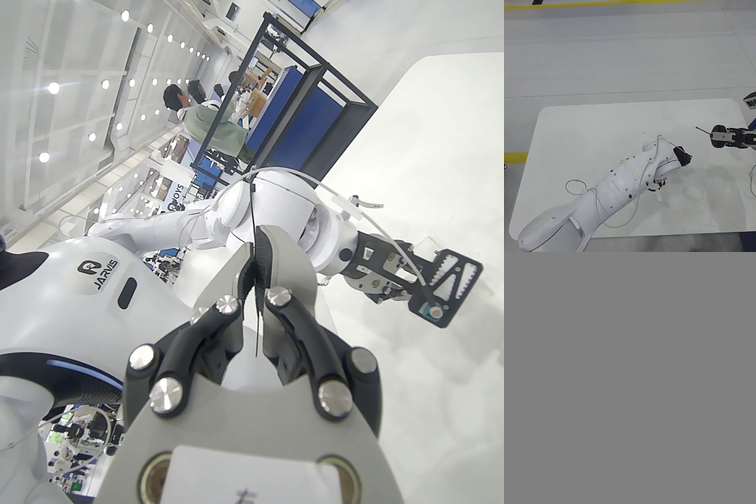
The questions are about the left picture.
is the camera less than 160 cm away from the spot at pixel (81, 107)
Nope
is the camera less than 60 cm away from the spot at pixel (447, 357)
Yep
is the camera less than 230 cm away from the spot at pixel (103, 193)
Nope
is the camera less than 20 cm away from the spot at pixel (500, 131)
Nope
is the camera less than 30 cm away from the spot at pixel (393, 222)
Nope
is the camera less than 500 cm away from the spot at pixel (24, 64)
Yep
